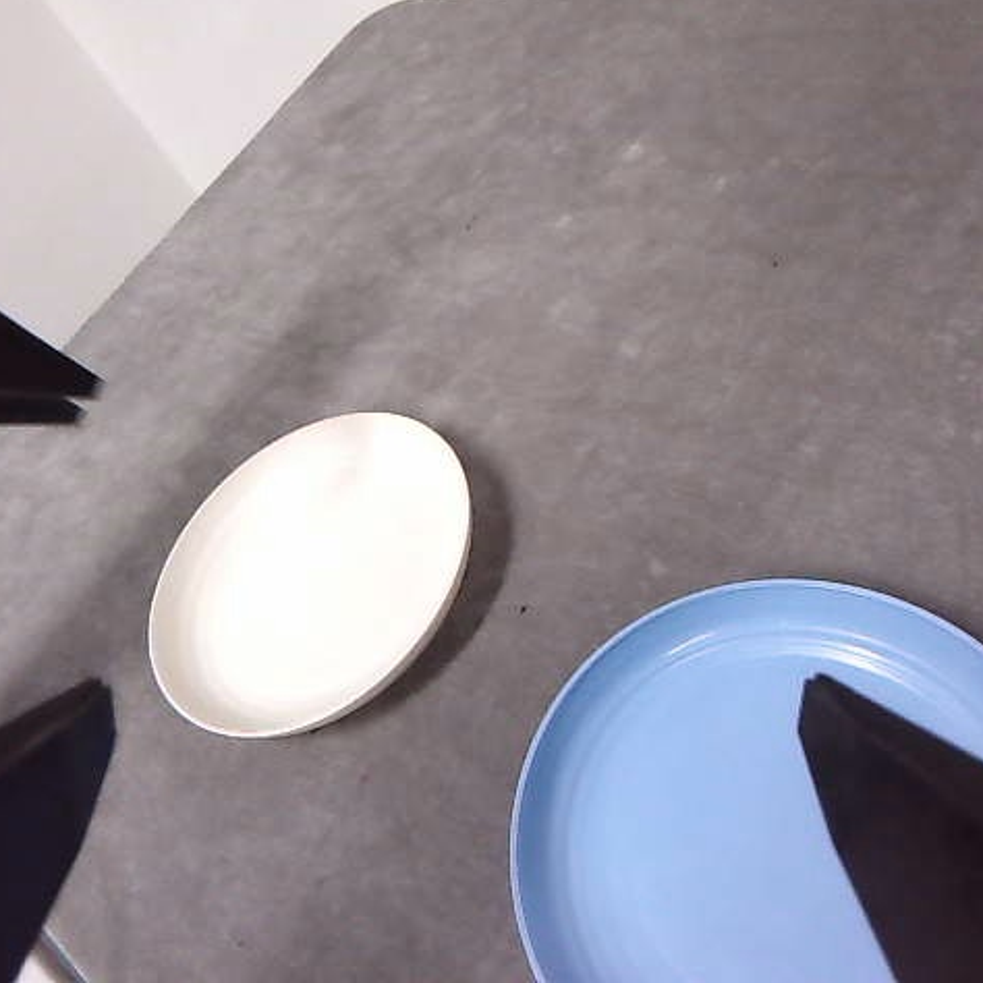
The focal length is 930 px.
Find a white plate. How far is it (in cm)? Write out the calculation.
Location: (312, 575)
Edge pixels: (177, 712), (447, 443)
Span in the image = √((447 - 177)² + (712 - 443)²) = 381 px
Actual span ≈ 19.8 cm
Depth = focal length · actual span / span in the image = 930 · 19.8 / 381 = 48.3 cm
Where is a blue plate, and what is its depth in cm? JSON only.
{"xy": [772, 784], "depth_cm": 35.6}
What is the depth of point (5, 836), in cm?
9.8
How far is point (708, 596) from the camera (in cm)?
38.7
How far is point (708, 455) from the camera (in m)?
0.46
